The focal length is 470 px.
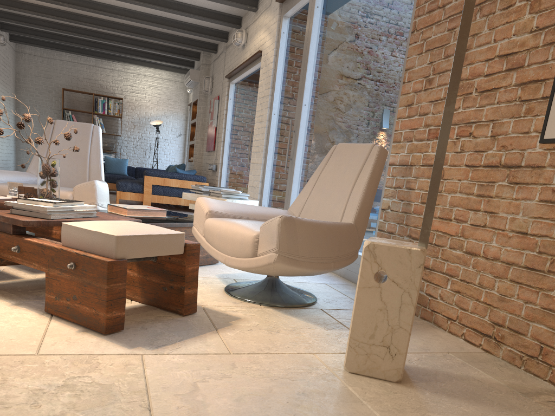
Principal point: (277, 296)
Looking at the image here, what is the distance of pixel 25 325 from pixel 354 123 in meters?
3.00

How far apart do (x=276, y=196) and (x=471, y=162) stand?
3407 millimetres

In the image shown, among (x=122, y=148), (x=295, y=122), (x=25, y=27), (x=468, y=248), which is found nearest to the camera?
(x=468, y=248)

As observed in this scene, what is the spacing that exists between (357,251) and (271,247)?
26.8 inches

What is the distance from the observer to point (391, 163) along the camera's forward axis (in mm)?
3183

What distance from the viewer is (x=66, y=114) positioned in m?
11.0

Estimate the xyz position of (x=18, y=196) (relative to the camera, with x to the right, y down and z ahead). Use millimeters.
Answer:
(-1630, -627, 2970)

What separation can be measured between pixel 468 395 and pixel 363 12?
3.37 metres

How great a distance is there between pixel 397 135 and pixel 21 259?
7.75 feet

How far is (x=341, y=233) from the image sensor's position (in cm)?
257

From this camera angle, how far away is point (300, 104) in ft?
16.0

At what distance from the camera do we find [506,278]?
2226mm

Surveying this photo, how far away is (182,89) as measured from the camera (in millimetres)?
11937

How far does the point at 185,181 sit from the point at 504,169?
6.45 meters

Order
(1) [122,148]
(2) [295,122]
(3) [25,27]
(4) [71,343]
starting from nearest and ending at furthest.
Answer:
(4) [71,343], (2) [295,122], (3) [25,27], (1) [122,148]

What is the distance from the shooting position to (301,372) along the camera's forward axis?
1.79m

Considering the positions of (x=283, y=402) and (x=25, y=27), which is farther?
(x=25, y=27)

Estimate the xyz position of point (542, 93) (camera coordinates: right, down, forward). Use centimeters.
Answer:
(116, -89, 207)

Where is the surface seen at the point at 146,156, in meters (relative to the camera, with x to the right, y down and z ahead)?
(-3.34, -3.57, 12.07)

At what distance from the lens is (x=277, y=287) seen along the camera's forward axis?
2.86 metres

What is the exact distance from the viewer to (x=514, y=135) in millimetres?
2210

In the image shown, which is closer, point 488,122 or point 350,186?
point 488,122

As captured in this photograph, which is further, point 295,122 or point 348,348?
point 295,122
